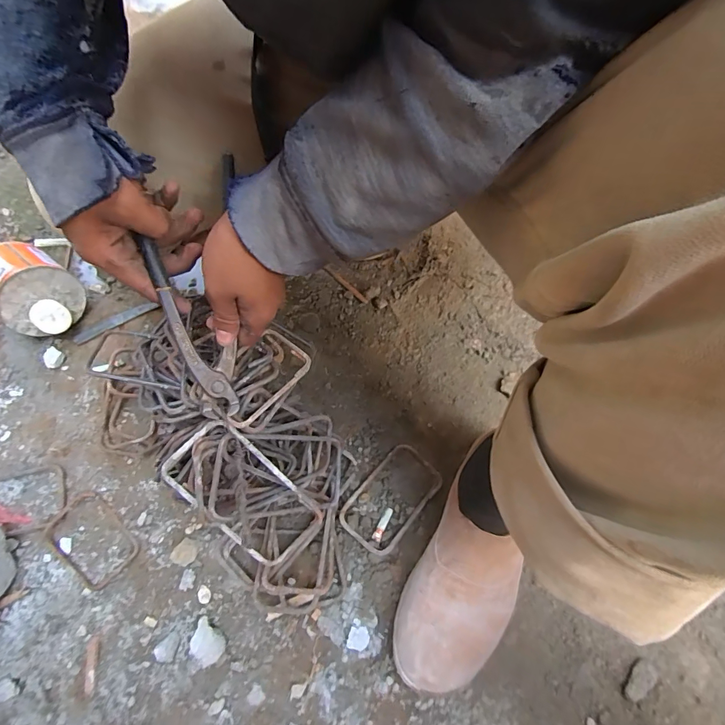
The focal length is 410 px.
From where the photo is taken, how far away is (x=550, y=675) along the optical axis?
401 mm

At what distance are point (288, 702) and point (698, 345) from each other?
1.528ft

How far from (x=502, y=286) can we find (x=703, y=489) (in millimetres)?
500

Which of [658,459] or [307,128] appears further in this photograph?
[307,128]

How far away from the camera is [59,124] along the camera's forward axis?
25.2cm

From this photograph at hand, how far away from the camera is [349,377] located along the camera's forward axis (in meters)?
0.556

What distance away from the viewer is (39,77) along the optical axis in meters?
0.247

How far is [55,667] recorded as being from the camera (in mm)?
398

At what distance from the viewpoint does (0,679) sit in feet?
1.284

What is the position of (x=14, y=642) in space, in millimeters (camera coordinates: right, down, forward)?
(-347, 279, 406)

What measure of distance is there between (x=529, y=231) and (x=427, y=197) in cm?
5.4

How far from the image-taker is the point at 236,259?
0.947 feet

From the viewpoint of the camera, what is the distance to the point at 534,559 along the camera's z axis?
0.741 feet

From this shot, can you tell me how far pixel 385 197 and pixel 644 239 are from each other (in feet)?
0.457

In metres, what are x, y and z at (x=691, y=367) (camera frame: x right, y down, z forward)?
(0.101, 0.001, 0.125)

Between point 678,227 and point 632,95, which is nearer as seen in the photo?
point 678,227

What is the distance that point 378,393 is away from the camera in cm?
54.3

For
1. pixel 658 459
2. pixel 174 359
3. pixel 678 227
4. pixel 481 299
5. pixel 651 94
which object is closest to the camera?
pixel 678 227

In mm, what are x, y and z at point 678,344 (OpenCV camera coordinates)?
(97, -5, 125)

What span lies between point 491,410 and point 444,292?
0.190m

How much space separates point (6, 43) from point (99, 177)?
0.257 feet

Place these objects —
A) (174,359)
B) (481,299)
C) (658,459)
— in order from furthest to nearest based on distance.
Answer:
1. (481,299)
2. (174,359)
3. (658,459)

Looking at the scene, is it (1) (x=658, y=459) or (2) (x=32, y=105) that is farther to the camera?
(2) (x=32, y=105)
